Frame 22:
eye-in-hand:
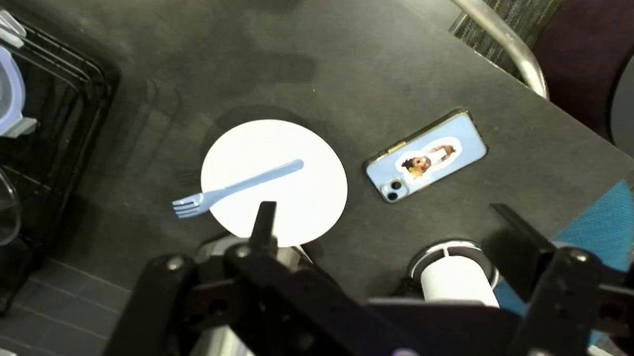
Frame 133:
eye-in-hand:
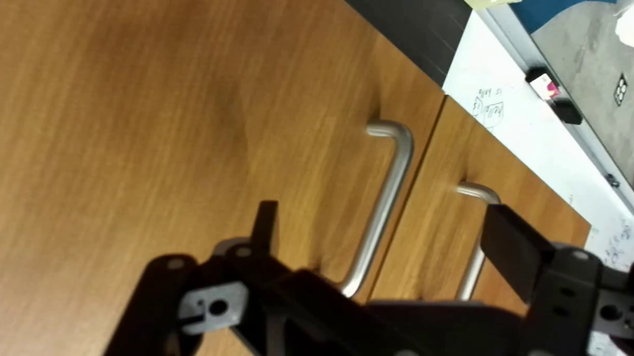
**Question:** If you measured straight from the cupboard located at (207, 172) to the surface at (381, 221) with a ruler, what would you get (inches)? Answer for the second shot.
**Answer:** 4 inches

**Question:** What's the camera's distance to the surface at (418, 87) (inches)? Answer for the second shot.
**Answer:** 10 inches

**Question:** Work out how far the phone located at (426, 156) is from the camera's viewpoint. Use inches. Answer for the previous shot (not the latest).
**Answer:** 21 inches

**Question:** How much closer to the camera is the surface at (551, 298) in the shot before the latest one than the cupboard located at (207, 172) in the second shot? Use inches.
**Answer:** 3 inches

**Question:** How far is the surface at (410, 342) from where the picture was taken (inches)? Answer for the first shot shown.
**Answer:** 3 inches

